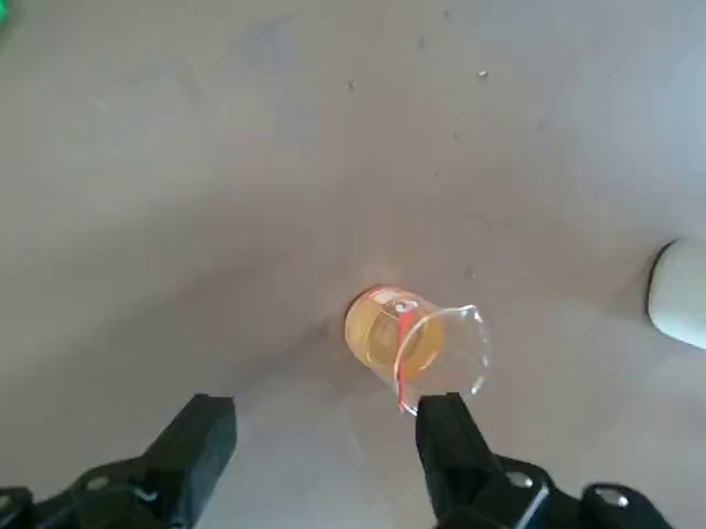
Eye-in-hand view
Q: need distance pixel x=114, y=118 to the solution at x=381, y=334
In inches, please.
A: The solution at x=381, y=334 lies at a distance from pixel x=114, y=118 of about 8.8 inches.
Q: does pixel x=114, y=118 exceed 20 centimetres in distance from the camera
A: Yep
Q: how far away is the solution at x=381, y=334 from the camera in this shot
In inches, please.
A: Seen from the camera, the solution at x=381, y=334 lies at a depth of 12.0 inches.
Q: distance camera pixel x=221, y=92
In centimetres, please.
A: Relative to the camera, pixel x=221, y=92 sits at a depth of 28.8 centimetres.
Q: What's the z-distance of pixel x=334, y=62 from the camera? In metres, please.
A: The camera sees pixel x=334, y=62 at a depth of 0.315 metres.
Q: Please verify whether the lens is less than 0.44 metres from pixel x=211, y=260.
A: Yep
